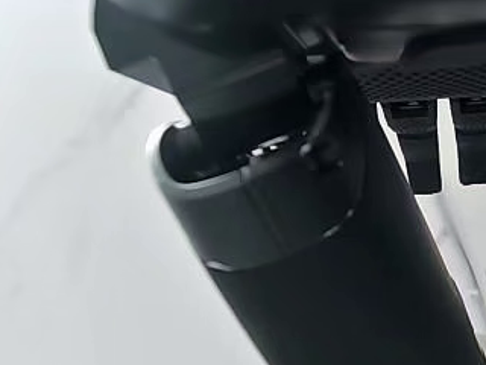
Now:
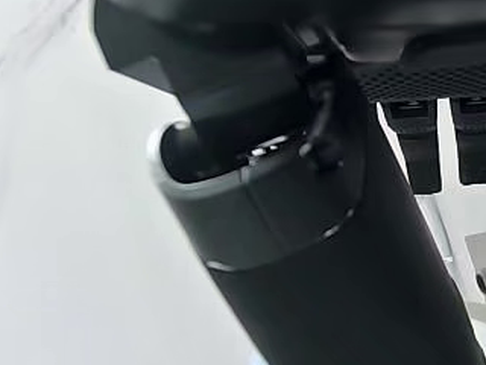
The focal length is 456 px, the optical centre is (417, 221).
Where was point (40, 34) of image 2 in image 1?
[106, 111]
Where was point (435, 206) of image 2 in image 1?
[456, 236]
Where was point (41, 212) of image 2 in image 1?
[108, 265]
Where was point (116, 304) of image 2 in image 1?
[172, 346]
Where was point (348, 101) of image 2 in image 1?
on the gripper
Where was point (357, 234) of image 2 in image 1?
on the gripper
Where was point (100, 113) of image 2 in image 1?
hidden
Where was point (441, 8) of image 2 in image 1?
on the gripper
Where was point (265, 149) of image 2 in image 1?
on the gripper
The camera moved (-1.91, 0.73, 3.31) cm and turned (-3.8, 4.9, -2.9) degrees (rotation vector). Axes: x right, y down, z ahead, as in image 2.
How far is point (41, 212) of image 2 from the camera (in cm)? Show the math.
Match in image 1: (108, 265)
Lens distortion: small
Without the rotation = (108, 265) rotated by (3.8, -4.9, 2.9) degrees = (47, 219)
Disparity in y = 219 - 212 = 7 px, too small to triangulate
Estimated depth ≈ 45.4 cm
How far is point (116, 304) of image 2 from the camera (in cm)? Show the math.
Match in image 1: (172, 346)
Lens distortion: small
Without the rotation = (172, 346) rotated by (3.8, -4.9, 2.9) degrees = (118, 306)
Disparity in x = 118 - 116 = 2 px, too small to triangulate
Estimated depth ≈ 46.5 cm
